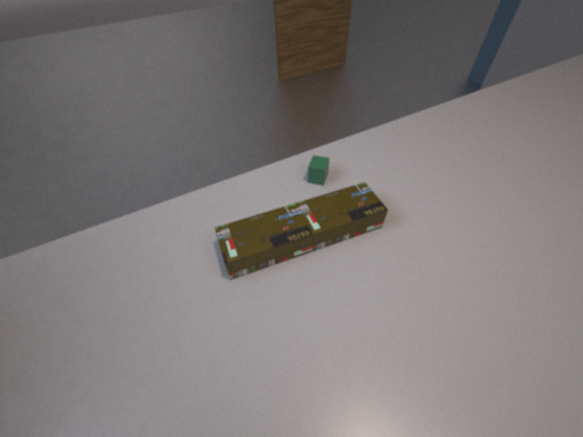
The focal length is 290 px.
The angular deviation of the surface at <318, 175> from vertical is 0°.
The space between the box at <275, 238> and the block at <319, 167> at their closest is 47 millimetres.
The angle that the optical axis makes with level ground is 49°.
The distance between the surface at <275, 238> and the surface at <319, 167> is 138 millimetres.
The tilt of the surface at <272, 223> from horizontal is 0°.
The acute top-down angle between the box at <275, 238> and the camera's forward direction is 71°.
